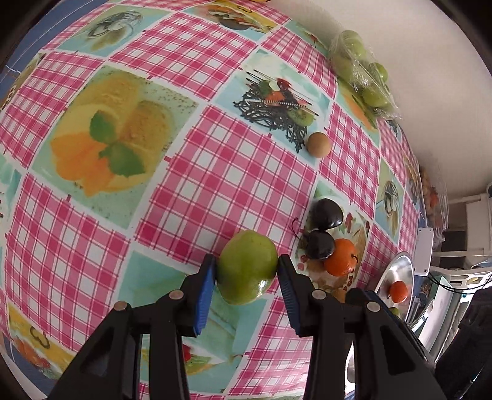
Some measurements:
### Which is at a greater distance from the camera, the green fruit at pixel (246,267) or the steel bowl at pixel (400,268)? Reply in plain English.
The farther one is the steel bowl.

### Tell me how wide the green fruit at pixel (246,267) is. Reply in plain English.
About 36 millimeters, judging by the image.

